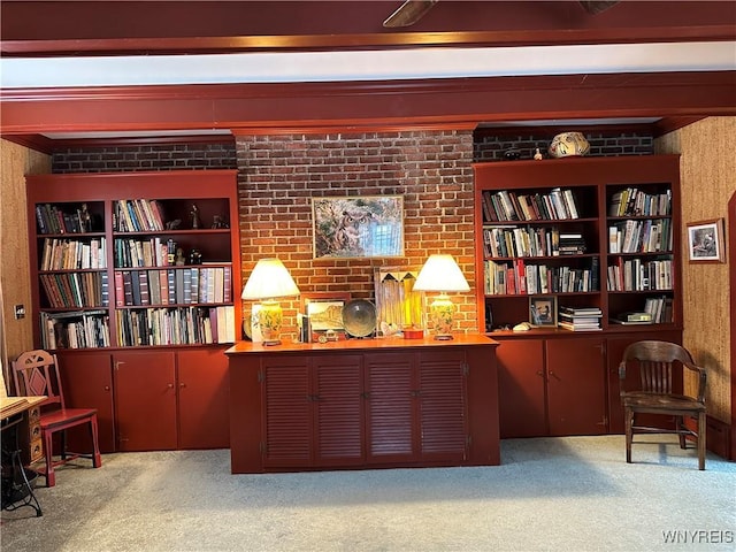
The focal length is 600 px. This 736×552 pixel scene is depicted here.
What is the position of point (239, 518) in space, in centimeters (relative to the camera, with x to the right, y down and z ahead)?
(-78, 147, 366)

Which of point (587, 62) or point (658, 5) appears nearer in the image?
point (658, 5)

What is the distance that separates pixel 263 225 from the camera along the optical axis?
5.00 meters

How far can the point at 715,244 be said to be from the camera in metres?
4.59

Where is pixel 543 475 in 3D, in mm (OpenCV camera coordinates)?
(1232, 1401, 4223)

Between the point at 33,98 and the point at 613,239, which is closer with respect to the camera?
the point at 33,98

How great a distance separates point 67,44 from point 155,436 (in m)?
3.43

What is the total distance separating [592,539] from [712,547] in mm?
602

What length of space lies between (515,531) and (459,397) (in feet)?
3.88

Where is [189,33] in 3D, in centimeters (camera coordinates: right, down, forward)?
(-78, -105, 262)

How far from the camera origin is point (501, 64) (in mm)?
3658

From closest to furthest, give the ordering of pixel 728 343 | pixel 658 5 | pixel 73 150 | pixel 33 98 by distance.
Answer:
pixel 658 5
pixel 33 98
pixel 728 343
pixel 73 150

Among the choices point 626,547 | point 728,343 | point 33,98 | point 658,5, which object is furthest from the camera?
point 728,343

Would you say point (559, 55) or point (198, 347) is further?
point (198, 347)

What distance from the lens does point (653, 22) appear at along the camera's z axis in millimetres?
2660

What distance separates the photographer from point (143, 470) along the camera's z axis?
457 centimetres

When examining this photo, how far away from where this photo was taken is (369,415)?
4.41m

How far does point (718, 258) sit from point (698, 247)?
11.2 inches

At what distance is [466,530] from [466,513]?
236 mm

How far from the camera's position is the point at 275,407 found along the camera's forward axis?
14.4 feet

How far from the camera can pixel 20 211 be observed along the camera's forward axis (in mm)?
4855

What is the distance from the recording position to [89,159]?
211 inches

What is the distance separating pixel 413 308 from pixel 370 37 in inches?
106
